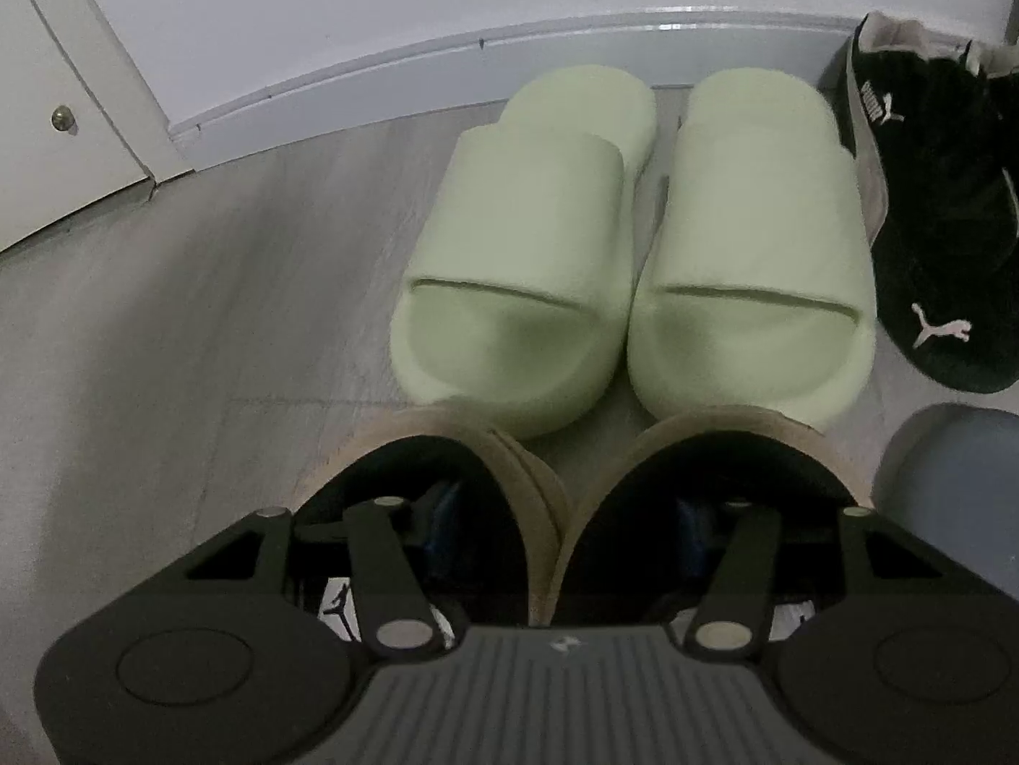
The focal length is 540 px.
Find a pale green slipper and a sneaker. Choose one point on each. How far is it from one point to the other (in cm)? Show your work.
Pale green slipper: at (511, 316), depth ≈ 23.1 cm
Sneaker: at (916, 116), depth ≈ 23.1 cm
Offset across the image ≈ 23.7 cm
Depth offset = 23.1 − 23.1 = 0.0 cm
Distance = √(offset across the image² + depth offset²) = √(23.7² + 0.0²) = 23.7 cm
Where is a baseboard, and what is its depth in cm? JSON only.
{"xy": [667, 48], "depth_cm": 32.9}
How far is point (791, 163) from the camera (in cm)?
21.7
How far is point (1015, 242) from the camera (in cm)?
21.0
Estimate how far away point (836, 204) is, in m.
0.212
